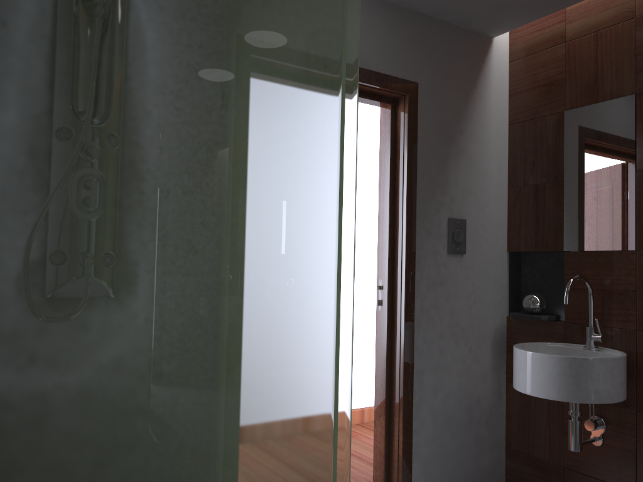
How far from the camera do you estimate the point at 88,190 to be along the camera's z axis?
1.01 meters

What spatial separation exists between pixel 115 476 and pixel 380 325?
1.58 meters

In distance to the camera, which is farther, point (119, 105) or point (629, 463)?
point (629, 463)

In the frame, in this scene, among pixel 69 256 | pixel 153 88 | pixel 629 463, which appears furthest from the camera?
pixel 629 463

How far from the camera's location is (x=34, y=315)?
96 centimetres

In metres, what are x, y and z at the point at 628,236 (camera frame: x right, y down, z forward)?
(1.24, -0.02, 2.26)

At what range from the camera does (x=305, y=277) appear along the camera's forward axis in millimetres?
1255

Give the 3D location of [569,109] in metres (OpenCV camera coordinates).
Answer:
(1.12, -0.59, 2.51)

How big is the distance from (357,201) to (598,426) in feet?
7.81

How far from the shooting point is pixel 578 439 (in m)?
2.22

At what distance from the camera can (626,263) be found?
2.26 meters

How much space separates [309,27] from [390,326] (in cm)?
149

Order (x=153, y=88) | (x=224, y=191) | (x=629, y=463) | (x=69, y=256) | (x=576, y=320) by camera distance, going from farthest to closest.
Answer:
(x=576, y=320) → (x=629, y=463) → (x=224, y=191) → (x=153, y=88) → (x=69, y=256)

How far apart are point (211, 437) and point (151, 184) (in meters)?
0.52

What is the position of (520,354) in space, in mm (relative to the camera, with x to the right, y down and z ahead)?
(787, 450, 2197)

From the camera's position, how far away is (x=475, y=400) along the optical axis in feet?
8.58

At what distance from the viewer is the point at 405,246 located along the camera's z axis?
94.6 inches

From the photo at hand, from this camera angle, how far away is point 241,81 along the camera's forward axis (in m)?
1.18

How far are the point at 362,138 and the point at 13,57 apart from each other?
136 inches

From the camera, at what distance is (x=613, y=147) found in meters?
2.33

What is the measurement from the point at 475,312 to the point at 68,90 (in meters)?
2.10

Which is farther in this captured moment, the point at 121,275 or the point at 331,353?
the point at 331,353

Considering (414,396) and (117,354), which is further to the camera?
(414,396)
